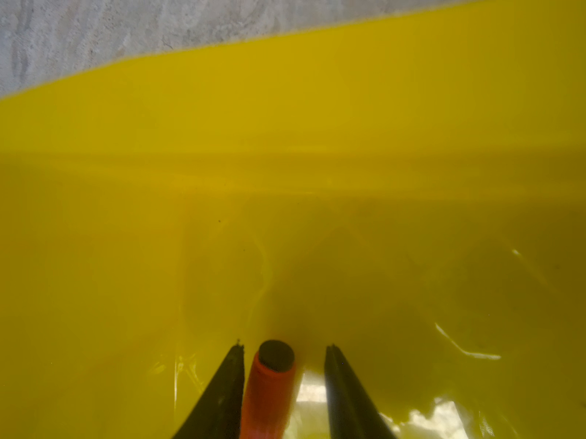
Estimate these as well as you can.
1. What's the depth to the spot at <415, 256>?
Approx. 10 centimetres
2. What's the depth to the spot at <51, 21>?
Approx. 15 centimetres
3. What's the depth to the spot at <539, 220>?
Approx. 8 centimetres
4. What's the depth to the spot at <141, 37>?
Approx. 13 centimetres
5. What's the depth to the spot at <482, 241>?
Approx. 9 centimetres
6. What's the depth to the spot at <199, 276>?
Approx. 12 centimetres
